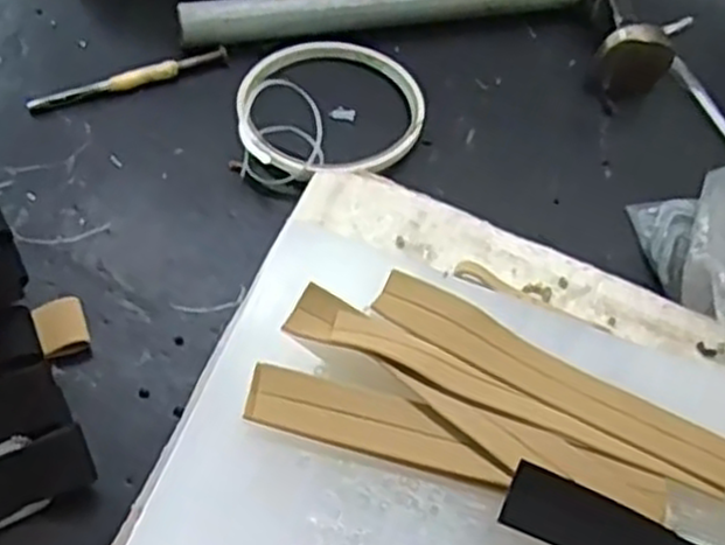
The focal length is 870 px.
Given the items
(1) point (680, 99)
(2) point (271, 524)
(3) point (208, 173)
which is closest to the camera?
(2) point (271, 524)

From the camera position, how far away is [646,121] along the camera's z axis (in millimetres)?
431

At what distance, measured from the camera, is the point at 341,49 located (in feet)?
1.39

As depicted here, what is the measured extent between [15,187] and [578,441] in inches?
9.76

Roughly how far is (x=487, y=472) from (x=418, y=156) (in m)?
0.17

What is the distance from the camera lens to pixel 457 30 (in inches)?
17.71

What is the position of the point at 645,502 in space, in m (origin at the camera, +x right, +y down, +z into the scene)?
(0.087, 0.071, 0.274)

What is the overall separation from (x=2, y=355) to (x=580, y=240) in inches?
9.61

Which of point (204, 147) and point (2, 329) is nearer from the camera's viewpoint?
point (2, 329)

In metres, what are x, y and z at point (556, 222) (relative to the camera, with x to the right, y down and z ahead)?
(0.087, -0.023, 0.396)

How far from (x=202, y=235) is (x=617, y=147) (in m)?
0.20

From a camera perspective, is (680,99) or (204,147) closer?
(204,147)

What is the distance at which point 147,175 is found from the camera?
37.9cm

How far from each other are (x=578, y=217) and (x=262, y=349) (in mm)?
179

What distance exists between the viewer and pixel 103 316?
0.34 m

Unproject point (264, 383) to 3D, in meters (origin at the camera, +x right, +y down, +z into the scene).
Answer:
(-0.032, 0.036, 0.278)

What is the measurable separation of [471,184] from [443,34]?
3.74 inches

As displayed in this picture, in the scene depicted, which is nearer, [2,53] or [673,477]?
[673,477]

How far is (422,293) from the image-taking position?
30.7 centimetres

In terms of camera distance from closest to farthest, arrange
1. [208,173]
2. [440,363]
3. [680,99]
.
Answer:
[440,363] → [208,173] → [680,99]

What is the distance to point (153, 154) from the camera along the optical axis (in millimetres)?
385

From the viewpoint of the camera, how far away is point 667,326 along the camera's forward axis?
0.34 metres

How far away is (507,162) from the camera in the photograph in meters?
0.41
